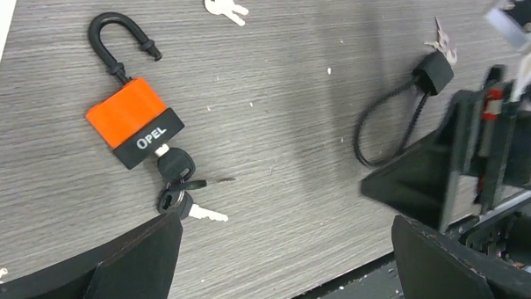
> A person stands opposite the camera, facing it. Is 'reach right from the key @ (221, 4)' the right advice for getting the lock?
yes
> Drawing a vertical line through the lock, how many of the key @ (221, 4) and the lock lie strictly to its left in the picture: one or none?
none
